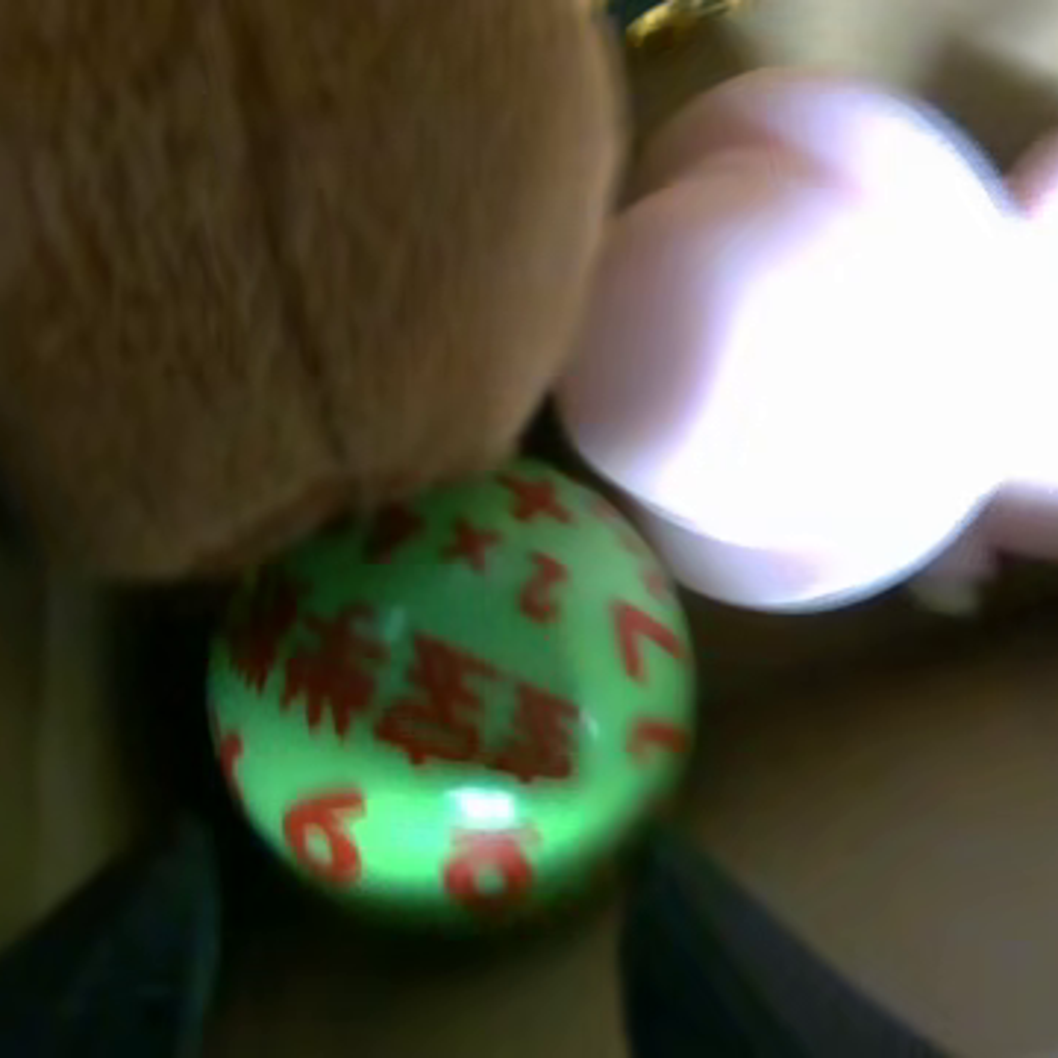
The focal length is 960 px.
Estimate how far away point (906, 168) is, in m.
0.10
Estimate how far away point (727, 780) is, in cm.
14.6
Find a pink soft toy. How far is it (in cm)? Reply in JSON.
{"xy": [930, 365], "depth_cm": 10.4}
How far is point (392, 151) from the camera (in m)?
0.08
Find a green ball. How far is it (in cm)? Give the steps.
Location: (454, 662)
Edge pixels: (236, 793), (682, 626)
Span in the image = √((682 - 236)² + (793 - 626)²) = 476 px
Actual span ≈ 5.6 cm
Distance from the camera = focal length × actual span / span in the image = 960 × 5.6 / 476 = 11.3 cm
